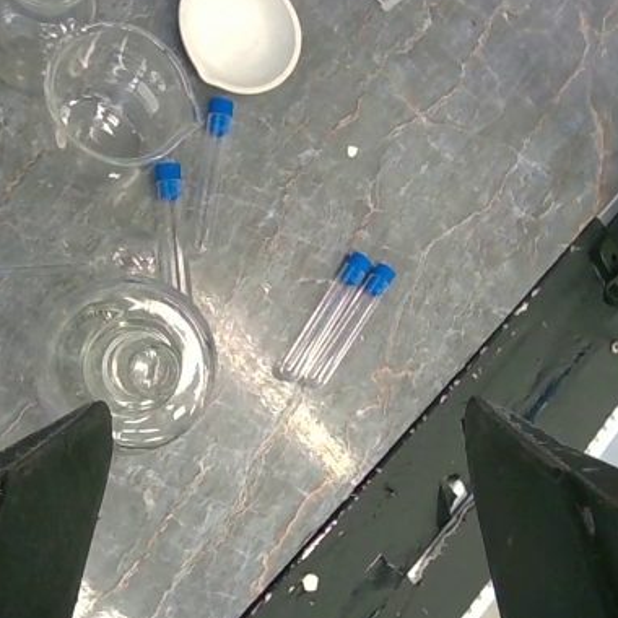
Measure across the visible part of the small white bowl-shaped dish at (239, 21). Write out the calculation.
Actual span ≈ 6.3 cm
Edge pixels: (181, 28), (300, 28)
Apparent span = 300 − 181 = 119 px
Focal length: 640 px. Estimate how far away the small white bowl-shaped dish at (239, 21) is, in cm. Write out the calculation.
Distance from the camera = focal length × actual span / apparent span = 640 × 6.3 / 119 = 33.9 cm
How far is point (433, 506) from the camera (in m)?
0.396
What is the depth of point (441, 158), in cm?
40.1
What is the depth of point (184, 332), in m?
0.329
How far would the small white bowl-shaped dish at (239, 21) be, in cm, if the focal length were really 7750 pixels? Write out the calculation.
Distance from the camera = focal length × actual span / apparent span = 7750 × 6.3 / 119 = 410.3 cm
